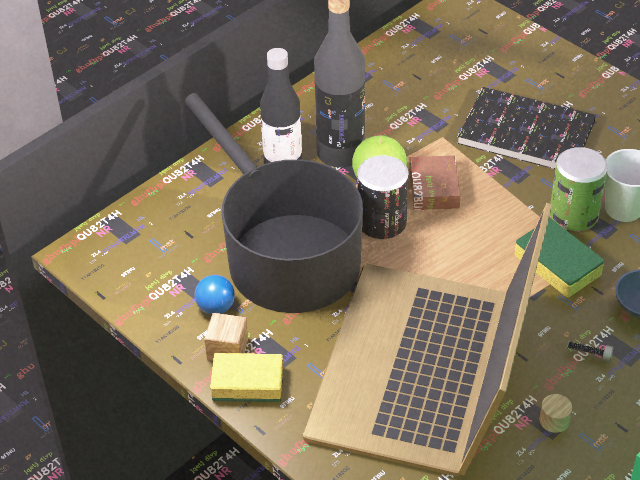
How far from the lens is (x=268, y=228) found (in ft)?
6.820

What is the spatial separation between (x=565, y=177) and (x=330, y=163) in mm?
381

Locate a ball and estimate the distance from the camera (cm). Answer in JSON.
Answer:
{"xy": [214, 294], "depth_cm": 193.0}

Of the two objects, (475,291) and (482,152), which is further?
(482,152)

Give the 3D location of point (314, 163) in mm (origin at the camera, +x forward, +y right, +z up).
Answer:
(2015, -8, 112)

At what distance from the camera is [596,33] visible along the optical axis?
3.740 meters

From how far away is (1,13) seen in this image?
2859 millimetres

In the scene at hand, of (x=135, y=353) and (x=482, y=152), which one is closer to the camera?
(x=135, y=353)

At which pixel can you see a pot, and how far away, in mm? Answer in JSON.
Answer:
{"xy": [288, 227], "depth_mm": 2079}

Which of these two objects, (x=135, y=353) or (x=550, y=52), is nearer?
(x=135, y=353)

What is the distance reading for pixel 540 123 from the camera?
2210 millimetres

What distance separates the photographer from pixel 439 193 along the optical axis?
6.848 ft

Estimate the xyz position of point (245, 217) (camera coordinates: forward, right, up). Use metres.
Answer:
(2.052, -0.111, 0.033)

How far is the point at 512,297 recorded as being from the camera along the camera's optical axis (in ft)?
6.049

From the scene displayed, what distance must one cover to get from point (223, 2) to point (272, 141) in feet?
6.099

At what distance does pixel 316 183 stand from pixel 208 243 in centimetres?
18.6

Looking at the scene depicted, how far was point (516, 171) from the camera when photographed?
2.158 metres

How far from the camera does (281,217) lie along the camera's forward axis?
2.094 metres

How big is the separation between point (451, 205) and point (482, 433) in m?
0.499
